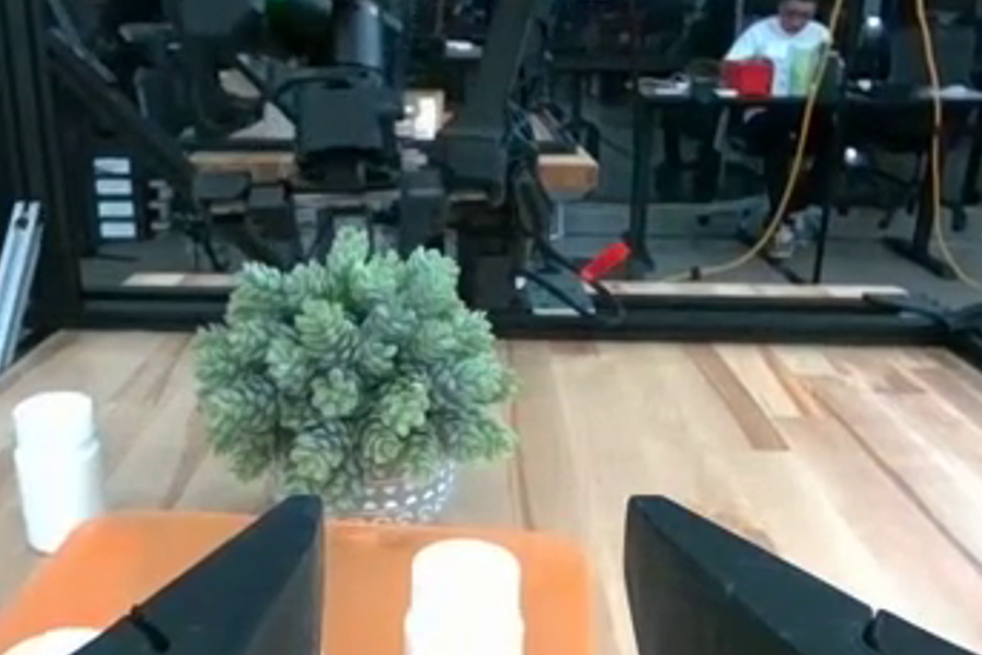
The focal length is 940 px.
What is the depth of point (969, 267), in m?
3.837
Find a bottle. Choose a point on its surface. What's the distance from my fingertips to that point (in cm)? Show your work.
Where the fingertips would meet: pixel (496, 550), depth ≈ 10.9 cm
Bottle: pixel (52, 419), depth ≈ 43.5 cm
Forward = object depth - fingertip depth = 43.5 - 10.9 = 32.6 cm
Right of the fingertips ≈ -17.5 cm
Down from the fingertips ≈ -0.6 cm
Straight-line distance = √(forward² + right² + down²) = √(32.6² + (-17.5)² + (-0.6)²) = 37.0 cm
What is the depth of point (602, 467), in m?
0.542
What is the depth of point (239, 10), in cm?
49.8
